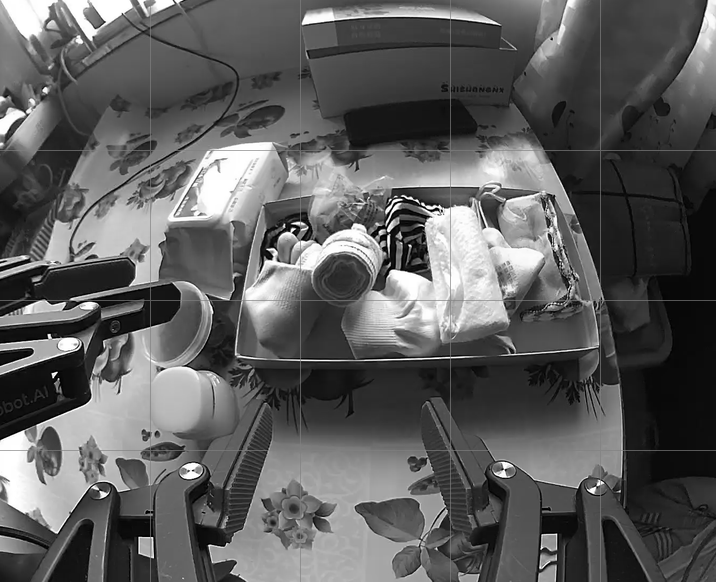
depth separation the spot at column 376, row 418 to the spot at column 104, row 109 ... 9.7 inches
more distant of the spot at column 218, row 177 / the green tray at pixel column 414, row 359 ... the spot at column 218, row 177
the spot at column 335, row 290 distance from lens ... 8.6 inches
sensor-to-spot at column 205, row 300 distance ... 9.1 inches
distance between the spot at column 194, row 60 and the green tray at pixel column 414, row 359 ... 24.9 inches
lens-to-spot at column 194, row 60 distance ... 17.6 inches
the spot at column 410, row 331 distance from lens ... 8.6 inches
